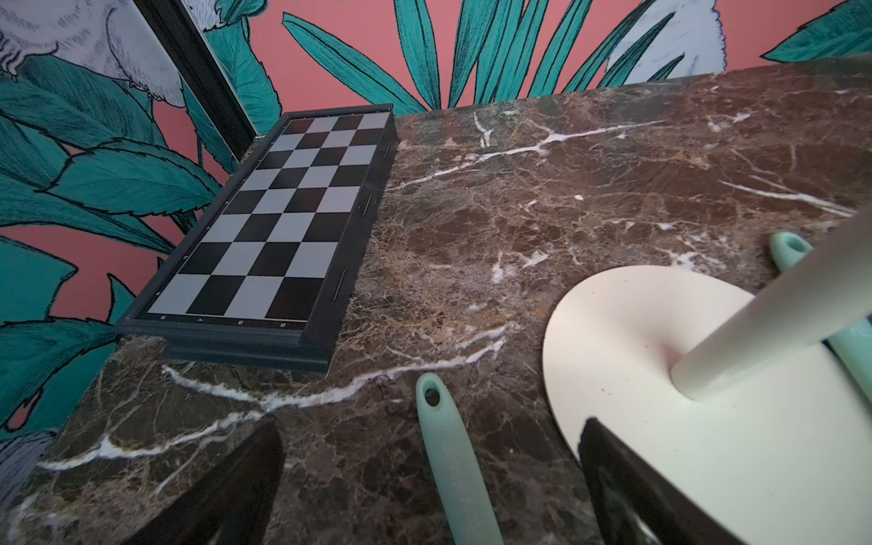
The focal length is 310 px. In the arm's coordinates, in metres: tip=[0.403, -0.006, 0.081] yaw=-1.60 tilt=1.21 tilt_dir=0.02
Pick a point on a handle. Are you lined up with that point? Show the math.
Handle: pixel (458, 479)
Going straight down, the gripper lands at: (447, 474)
Gap right in the image ≈ 0.005 m
Gap up in the image ≈ -0.002 m
Image right, in the arm's axes = (cos(yaw), sin(yaw)) = (cos(-1.60), sin(-1.60)) = (-0.029, -1.000)
Image up, in the arm's axes = (-sin(yaw), cos(yaw)) = (1.000, -0.029)
Move = gap right × image right + gap up × image up = 0.005 × (-0.029, -1.000) + (-0.002) × (1.000, -0.029) = (-0.002, -0.005) m
Goal = tip + move = (0.403, -0.006) + (-0.002, -0.005) = (0.401, -0.011) m
Length of the move = √((-0.002)² + (-0.005)²) = 0.005 m
Lined up (within 0.02 m)? 0.005 < 0.02, so yes
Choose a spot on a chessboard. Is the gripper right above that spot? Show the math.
Chessboard: pixel (259, 273)
Going straight down, the gripper lands at: (447, 474)
Gap right in the image ≈ -0.113 m
Gap up in the image ≈ 0.101 m
Image right, in the arm's axes = (cos(yaw), sin(yaw)) = (cos(-1.60), sin(-1.60)) = (-0.029, -1.000)
Image up, in the arm's axes = (-sin(yaw), cos(yaw)) = (1.000, -0.029)
Move = gap right × image right + gap up × image up = -0.113 × (-0.029, -1.000) + 0.101 × (1.000, -0.029) = (0.104, 0.110) m
Goal = tip + move = (0.403, -0.006) + (0.104, 0.110) = (0.507, 0.104) m
Length of the move = √(0.104² + 0.110²) = 0.151 m
Lined up (within 0.02 m)? 0.151 ≥ 0.02, so no
